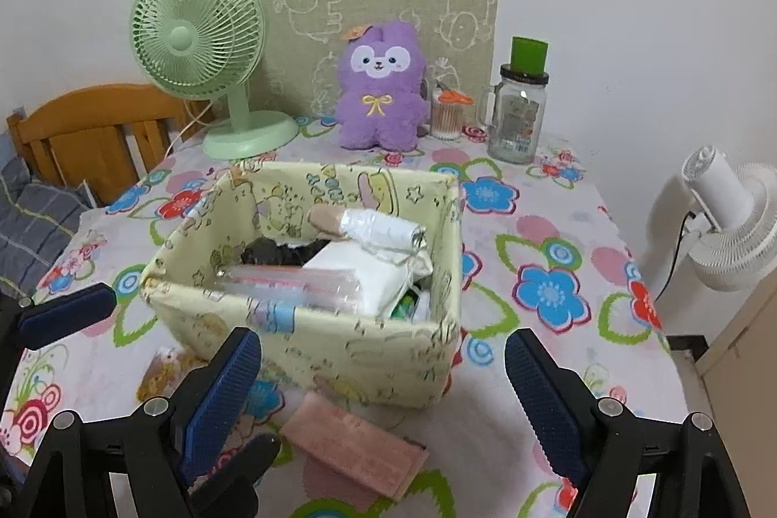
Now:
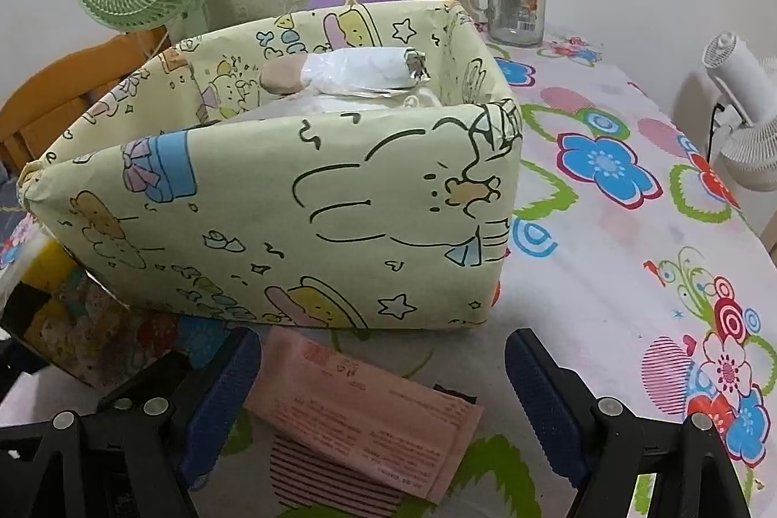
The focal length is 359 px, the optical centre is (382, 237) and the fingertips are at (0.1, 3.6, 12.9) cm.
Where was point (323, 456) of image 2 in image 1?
[335, 469]
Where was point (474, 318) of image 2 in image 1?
[430, 403]
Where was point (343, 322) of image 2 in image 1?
[355, 396]
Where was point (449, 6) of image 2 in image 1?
[448, 181]
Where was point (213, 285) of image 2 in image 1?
[280, 369]
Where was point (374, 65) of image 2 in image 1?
[391, 236]
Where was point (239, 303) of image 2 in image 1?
[293, 379]
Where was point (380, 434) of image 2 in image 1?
[370, 460]
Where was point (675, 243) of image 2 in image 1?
[587, 360]
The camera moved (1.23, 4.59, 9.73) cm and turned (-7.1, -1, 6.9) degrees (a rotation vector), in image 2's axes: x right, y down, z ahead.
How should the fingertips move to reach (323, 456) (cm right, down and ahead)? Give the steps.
Same point in image 1: (335, 469)
Lens distortion: too large to triangulate
Estimated depth ≈ 11.2 cm
Right of the camera ≈ -2.2 cm
Down from the camera ≈ 8.0 cm
From the fingertips = (right, down, depth) - fingertips = (-2.2, 8.0, 11.2) - (0.1, 3.6, 12.9) = (-2.3, 4.4, -1.7) cm
Between the fingers? no
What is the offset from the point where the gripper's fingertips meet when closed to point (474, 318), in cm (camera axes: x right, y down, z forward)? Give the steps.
Same point in image 1: (430, 403)
Lens distortion: too large to triangulate
Estimated depth ≈ 12.7 cm
Right of the camera ≈ 3.4 cm
Down from the camera ≈ 3.0 cm
From the fingertips = (right, down, depth) - fingertips = (3.4, 3.0, 12.7) - (0.1, 3.6, 12.9) = (3.3, -0.6, -0.2) cm
Between the fingers? maybe
